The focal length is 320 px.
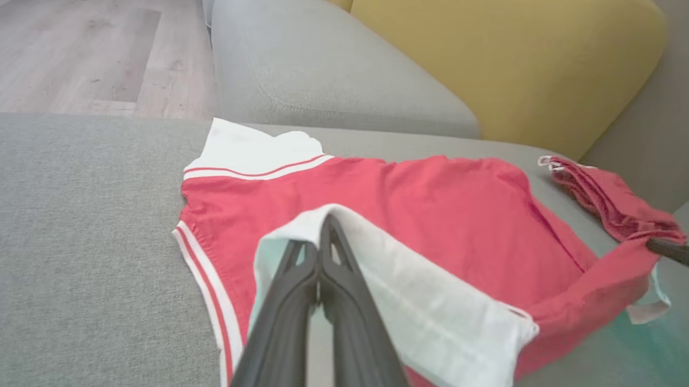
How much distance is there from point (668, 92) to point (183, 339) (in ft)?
3.499

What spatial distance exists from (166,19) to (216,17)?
34.86 inches

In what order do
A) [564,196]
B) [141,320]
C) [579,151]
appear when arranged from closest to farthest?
1. [141,320]
2. [564,196]
3. [579,151]

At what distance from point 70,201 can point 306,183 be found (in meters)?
0.192

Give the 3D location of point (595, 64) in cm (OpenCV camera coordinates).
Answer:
(51.1, -26.3, 67.0)

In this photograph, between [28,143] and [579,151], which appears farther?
[579,151]

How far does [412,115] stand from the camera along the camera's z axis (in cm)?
67.2

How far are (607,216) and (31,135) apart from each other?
26.05 inches

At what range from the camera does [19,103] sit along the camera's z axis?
2.744 ft

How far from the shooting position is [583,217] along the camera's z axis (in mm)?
436

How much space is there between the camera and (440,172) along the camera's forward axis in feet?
1.241

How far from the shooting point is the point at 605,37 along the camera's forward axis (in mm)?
644

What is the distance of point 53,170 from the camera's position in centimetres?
24.0

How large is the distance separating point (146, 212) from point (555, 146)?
89.6cm

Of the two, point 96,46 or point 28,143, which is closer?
point 28,143

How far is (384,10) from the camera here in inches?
48.53

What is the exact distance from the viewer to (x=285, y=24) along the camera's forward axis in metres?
0.841

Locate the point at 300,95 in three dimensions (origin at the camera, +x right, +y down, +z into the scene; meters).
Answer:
(-0.081, -0.181, 0.578)

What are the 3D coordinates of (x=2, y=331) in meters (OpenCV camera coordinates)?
(-0.185, 0.075, 0.146)

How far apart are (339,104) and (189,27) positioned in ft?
5.314

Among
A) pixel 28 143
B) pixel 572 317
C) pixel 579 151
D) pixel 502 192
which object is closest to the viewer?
pixel 572 317

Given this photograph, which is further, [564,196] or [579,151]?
[579,151]

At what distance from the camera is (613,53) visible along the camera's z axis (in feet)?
2.180
